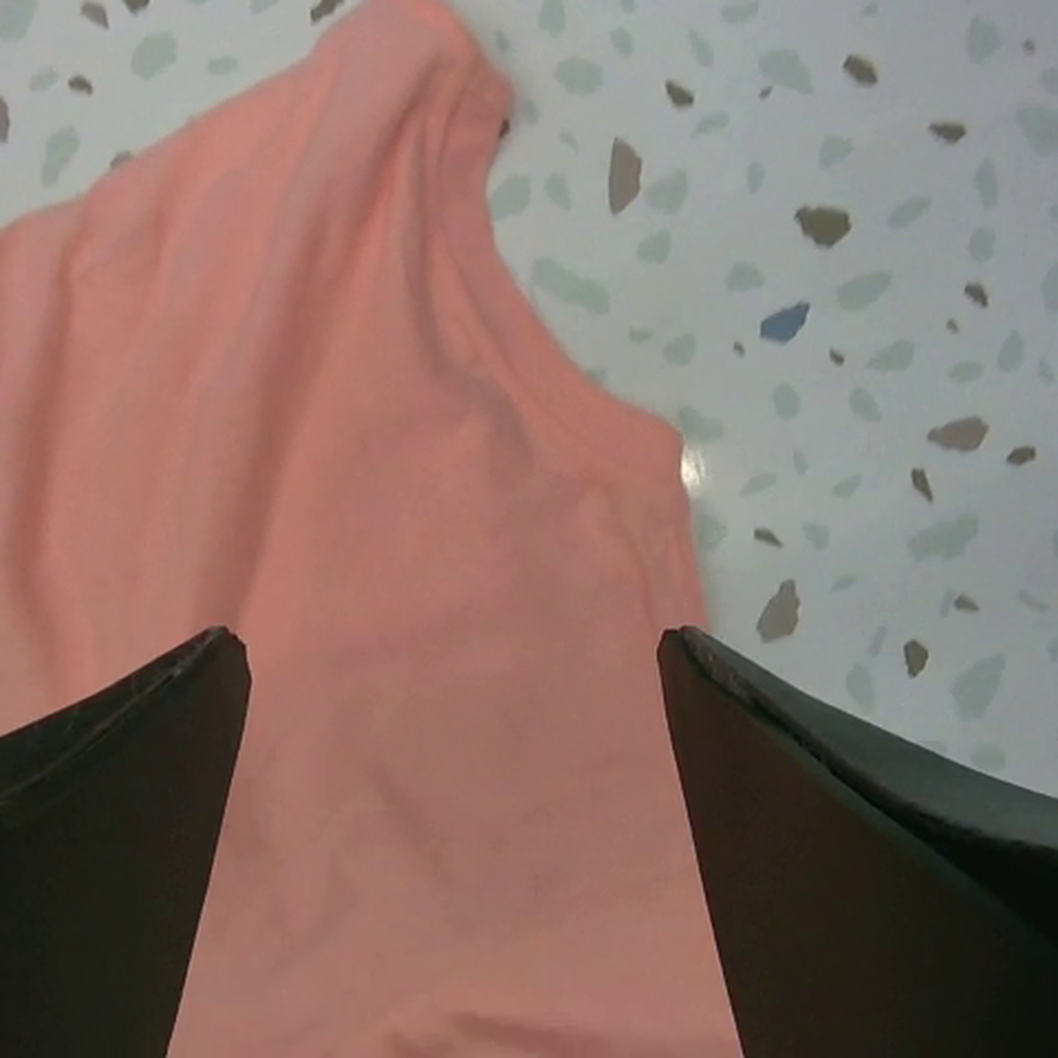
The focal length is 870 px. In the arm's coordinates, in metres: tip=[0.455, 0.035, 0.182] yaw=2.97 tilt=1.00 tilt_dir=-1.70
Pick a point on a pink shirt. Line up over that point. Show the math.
Pink shirt: pixel (252, 391)
Going straight down, the gripper lands at: (485, 649)
Gap right in the image ~ -0.084 m
Gap up in the image ~ 0.094 m
Image right, in the arm's axes = (cos(yaw), sin(yaw)) = (cos(2.97), sin(2.97)) = (-0.985, 0.171)
Image up, in the arm's axes = (-sin(yaw), cos(yaw)) = (-0.171, -0.985)
Move = gap right * image right + gap up * image up = -0.084 * (-0.985, 0.171) + 0.094 * (-0.171, -0.985) = (0.067, -0.107) m
Target = tip + move = (0.455, 0.035) + (0.067, -0.107) = (0.522, -0.072) m
Distance to move = sqrt(0.067**2 + (-0.107)**2) = 0.126 m
Lined up before the move (within 0.02 m)? 0.126 >= 0.02, so no
